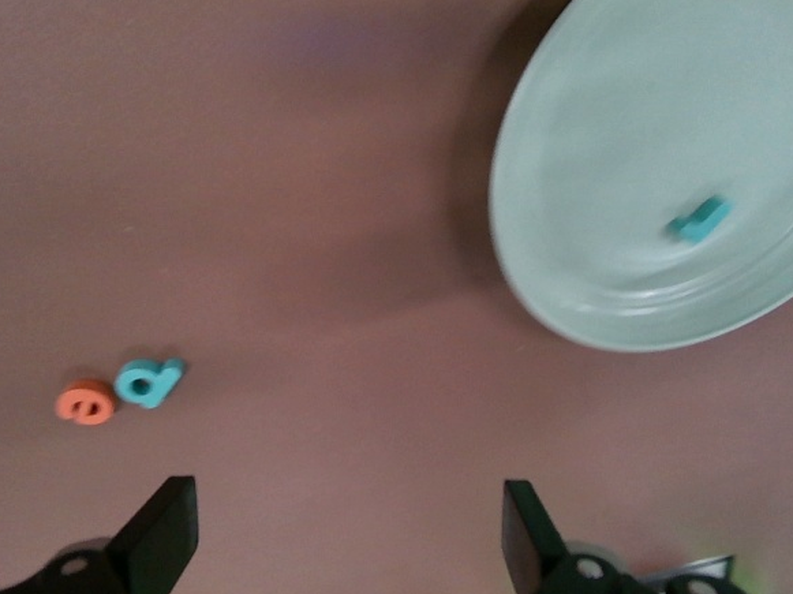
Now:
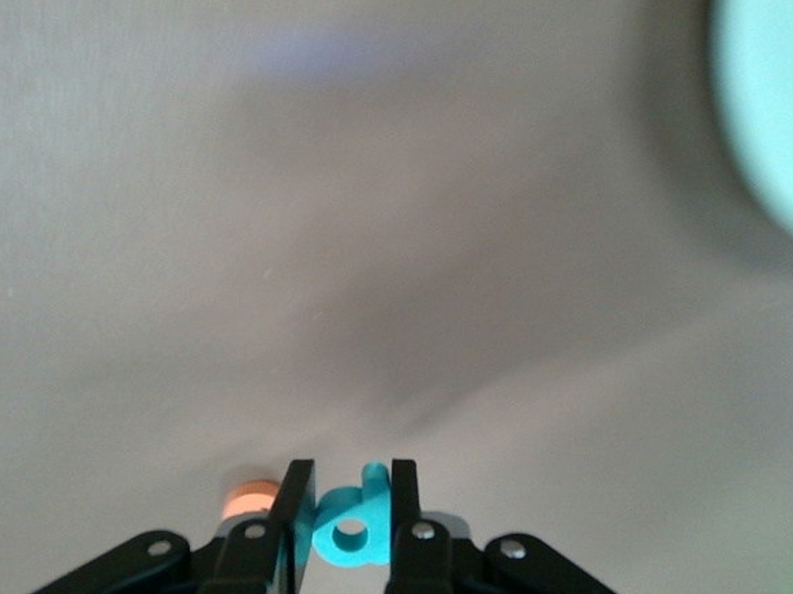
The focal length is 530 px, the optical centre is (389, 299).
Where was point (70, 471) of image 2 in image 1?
out of view
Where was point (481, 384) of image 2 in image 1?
[285, 351]
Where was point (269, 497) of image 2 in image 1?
[98, 395]
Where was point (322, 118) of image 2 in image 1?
[191, 128]
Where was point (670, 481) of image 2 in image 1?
[421, 453]
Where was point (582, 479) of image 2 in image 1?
[353, 437]
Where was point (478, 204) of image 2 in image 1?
[304, 222]
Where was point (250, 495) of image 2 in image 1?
[83, 389]
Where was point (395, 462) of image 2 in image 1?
on the gripper
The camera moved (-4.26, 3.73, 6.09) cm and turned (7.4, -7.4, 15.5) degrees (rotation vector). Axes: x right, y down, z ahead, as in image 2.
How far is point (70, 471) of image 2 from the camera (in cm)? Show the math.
Match in image 1: out of view, so can't triangulate
Depth ~ 20.5 cm
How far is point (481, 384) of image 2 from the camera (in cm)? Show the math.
Match in image 1: (285, 351)
Lens distortion: small
Without the rotation = (285, 351) rotated by (-7.4, 7.4, -15.5) degrees = (379, 437)
Shift in x = 379 - 481 = -102 px
Pixels from centre = 379 - 389 = -10 px
Depth = (focal length * move right - pixels from centre * move ahead) / shift = (530 * (-4.26) - (-10) * 6.09) / (-102) = (-2257.8 - (-60.9)) / (-102) = -2196.9 / (-102) = 21.5 cm
